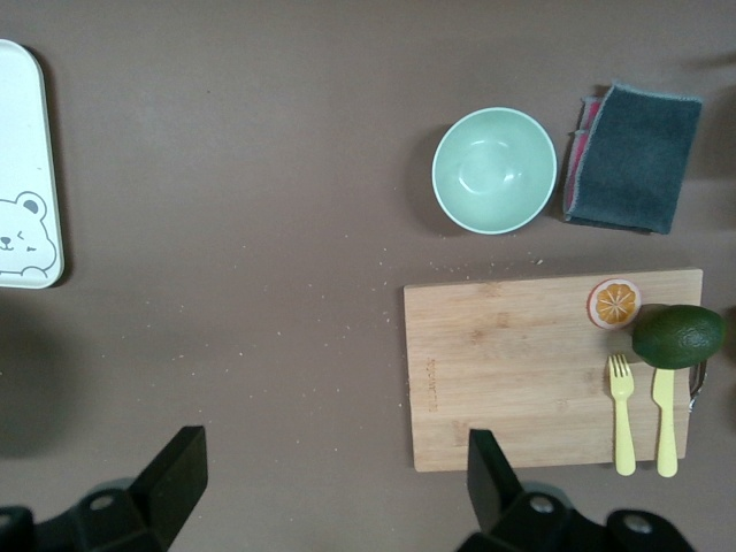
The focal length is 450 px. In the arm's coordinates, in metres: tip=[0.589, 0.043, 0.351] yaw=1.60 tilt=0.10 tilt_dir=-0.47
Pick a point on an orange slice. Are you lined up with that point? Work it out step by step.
Orange slice: pixel (612, 304)
Spot straight below the gripper: (372, 268)
Gap right in the picture ≈ 0.265 m
Gap up in the picture ≈ -0.039 m
Picture right, in the arm's axes = (cos(yaw), sin(yaw)) = (cos(1.60), sin(1.60)) = (-0.029, 1.000)
Picture up, in the arm's axes = (-sin(yaw), cos(yaw)) = (-1.000, -0.029)
Move = gap right × picture right + gap up × picture up = 0.265 × (-0.029, 1.000) + (-0.039) × (-1.000, -0.029) = (0.031, 0.266) m
New position = tip + move = (0.589, 0.043) + (0.031, 0.266) = (0.620, 0.309) m
Length of the move = √(0.031² + 0.266²) = 0.268 m
Lined up (within 0.02 m)? 0.268 ≥ 0.02, so no
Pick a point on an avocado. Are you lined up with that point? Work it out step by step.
Avocado: pixel (679, 336)
Spot straight below the gripper: (372, 268)
Gap right in the picture ≈ 0.309 m
Gap up in the picture ≈ -0.059 m
Picture right, in the arm's axes = (cos(yaw), sin(yaw)) = (cos(1.60), sin(1.60)) = (-0.029, 1.000)
Picture up, in the arm's axes = (-sin(yaw), cos(yaw)) = (-1.000, -0.029)
Move = gap right × picture right + gap up × picture up = 0.309 × (-0.029, 1.000) + (-0.059) × (-1.000, -0.029) = (0.050, 0.311) m
New position = tip + move = (0.589, 0.043) + (0.050, 0.311) = (0.639, 0.354) m
Length of the move = √(0.050² + 0.311²) = 0.315 m
Lined up (within 0.02 m)? 0.315 ≥ 0.02, so no
